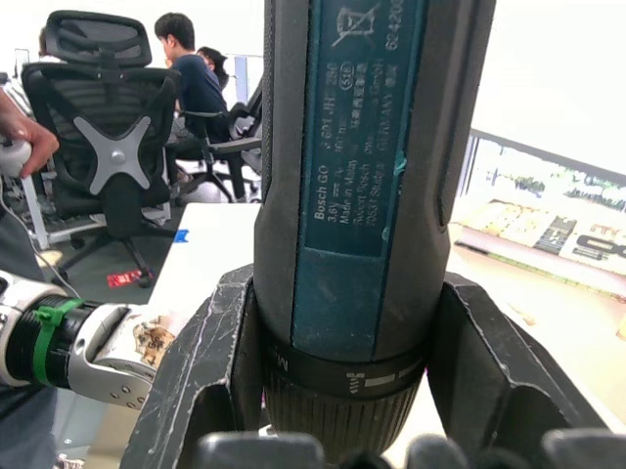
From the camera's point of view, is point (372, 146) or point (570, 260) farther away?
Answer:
That would be point (570, 260).
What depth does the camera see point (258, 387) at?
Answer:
Depth: 73 mm.
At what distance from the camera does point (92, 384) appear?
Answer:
223 mm or so.
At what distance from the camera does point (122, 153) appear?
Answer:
1360 mm, roughly.
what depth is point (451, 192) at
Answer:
Around 63 mm.
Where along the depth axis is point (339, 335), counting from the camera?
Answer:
Looks like 67 mm.
